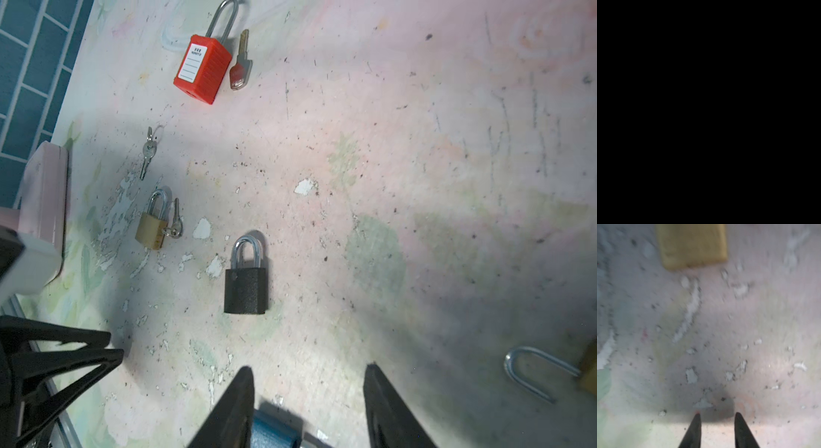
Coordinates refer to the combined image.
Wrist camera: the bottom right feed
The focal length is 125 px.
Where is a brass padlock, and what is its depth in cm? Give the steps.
Pixel: (694, 245)
Opposite edges: (659, 247), (726, 241)
Size in the image = √((726 - 659)² + (247 - 241)²) = 67 px
Actual size ≈ 3.4 cm
Distance = focal length × actual size / size in the image = 125 × 3.4 / 67 = 6.3 cm
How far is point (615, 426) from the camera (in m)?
0.110
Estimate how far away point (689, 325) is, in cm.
8.3
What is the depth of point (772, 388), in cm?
9.4
